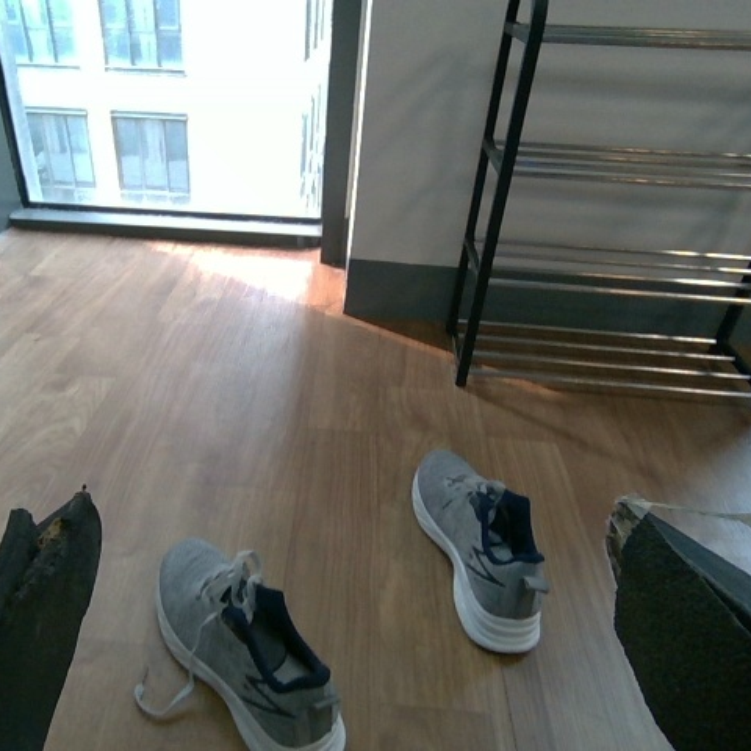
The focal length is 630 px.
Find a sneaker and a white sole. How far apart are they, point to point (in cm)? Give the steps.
Sneaker: at (471, 515), depth ≈ 67.7 cm
White sole: at (499, 634), depth ≈ 61.6 cm
Difference in the image plane ≈ 10.6 cm
Depth difference = 67.7 - 61.6 = 6.1 cm
Total distance = sqrt(difference in the image plane^2 + depth difference^2) = sqrt(10.6^2 + 6.1^2) = 12.2 cm
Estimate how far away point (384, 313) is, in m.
1.233
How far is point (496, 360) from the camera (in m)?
1.098
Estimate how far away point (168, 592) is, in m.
0.629
